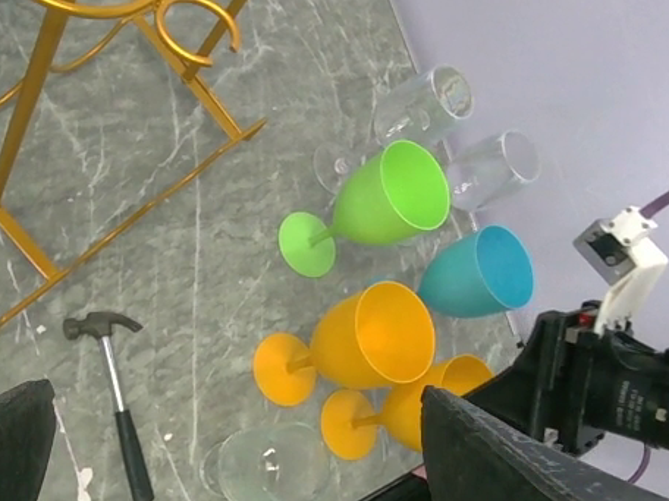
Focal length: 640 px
Query: Please report the distance between the lens and the green goblet.
Result: approximately 53.8 cm
Query: Compute the distance from the fingertips to the small hammer.
Result: approximately 40.7 cm
Query: how much to nudge the hand left or right for the green goblet
Result: right 11.9 cm
